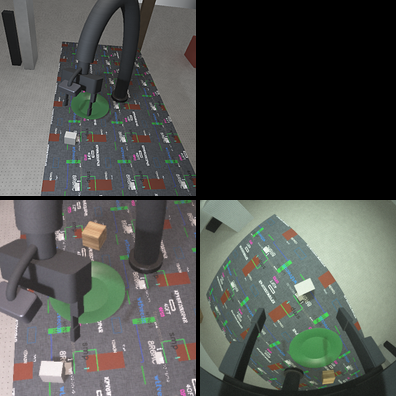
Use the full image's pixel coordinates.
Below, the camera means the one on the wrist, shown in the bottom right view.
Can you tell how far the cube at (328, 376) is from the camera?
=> The depth is 24.8 centimetres.
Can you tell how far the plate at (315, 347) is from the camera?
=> The depth is 27.6 centimetres.
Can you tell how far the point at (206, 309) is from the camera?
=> The depth is 131.4 centimetres.
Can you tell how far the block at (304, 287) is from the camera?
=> The depth is 22.0 centimetres.
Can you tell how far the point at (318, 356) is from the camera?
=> The depth is 27.8 centimetres.
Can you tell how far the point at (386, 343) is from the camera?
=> The depth is 84.4 centimetres.
